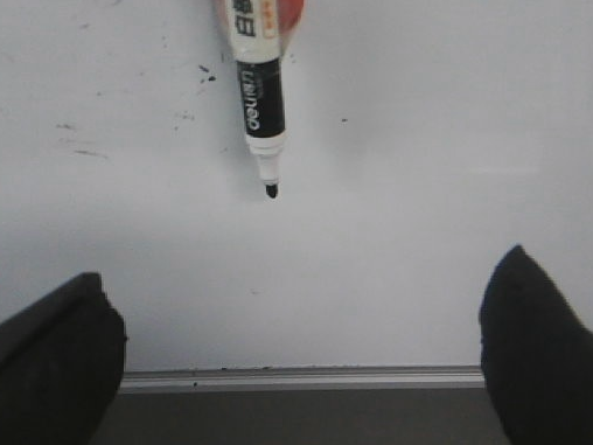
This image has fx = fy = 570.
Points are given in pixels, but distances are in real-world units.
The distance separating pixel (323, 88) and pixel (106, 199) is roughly 10.8 cm.
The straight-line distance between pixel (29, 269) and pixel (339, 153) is 16.3 cm.
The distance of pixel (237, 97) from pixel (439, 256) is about 12.4 cm.
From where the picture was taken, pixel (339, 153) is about 23.9 cm away.
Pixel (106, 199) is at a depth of 25.4 cm.
